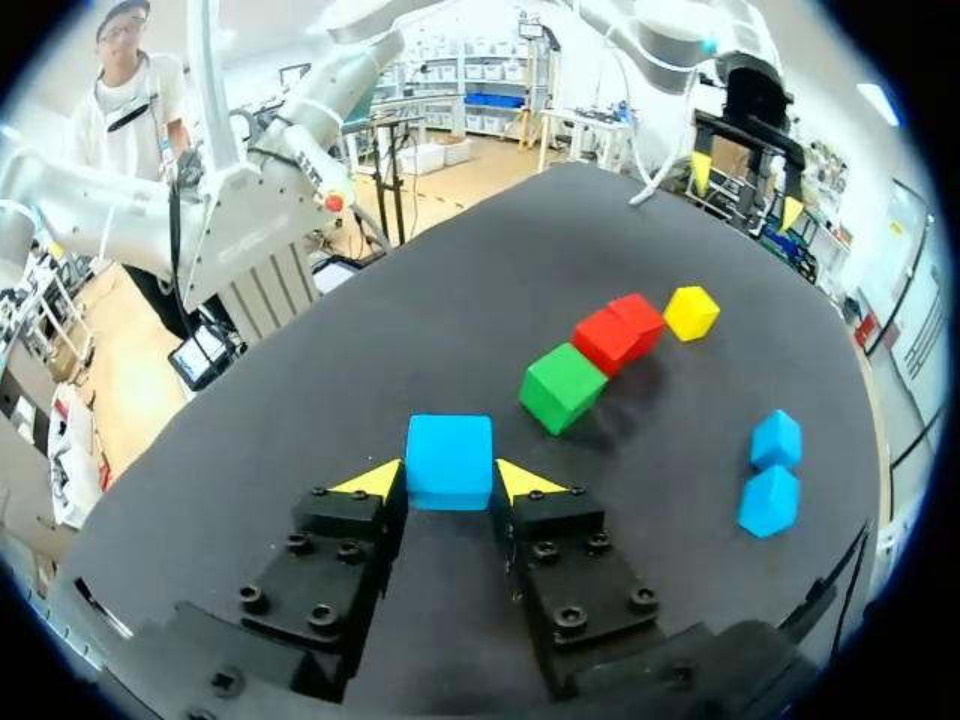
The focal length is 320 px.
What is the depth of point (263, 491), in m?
0.133
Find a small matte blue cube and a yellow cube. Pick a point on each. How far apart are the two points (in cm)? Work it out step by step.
Small matte blue cube: at (447, 446), depth ~ 11.0 cm
Yellow cube: at (692, 314), depth ~ 19.0 cm
Offset across the image ~ 18.9 cm
Depth offset = 19.0 - 11.0 = 8.0 cm
Total distance = sqrt(offset across the image**2 + depth offset**2) = sqrt(18.9**2 + 8.0**2) = 20.5 cm
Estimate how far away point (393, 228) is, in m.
1.786
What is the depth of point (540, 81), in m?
2.916
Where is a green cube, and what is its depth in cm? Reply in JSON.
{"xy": [561, 386], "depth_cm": 14.4}
